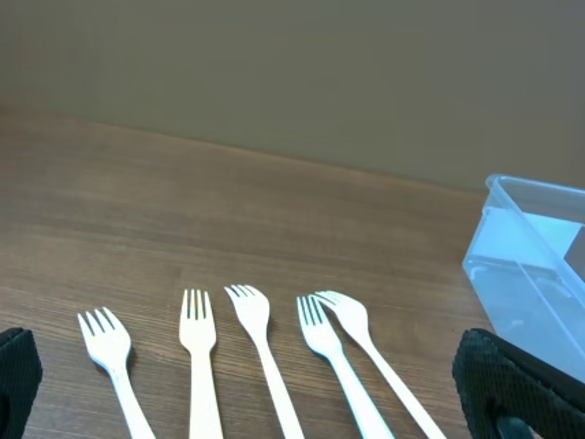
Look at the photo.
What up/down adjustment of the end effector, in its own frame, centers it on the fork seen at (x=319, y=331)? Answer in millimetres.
Down: 173 mm.
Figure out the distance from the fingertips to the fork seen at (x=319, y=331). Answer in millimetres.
262 mm.
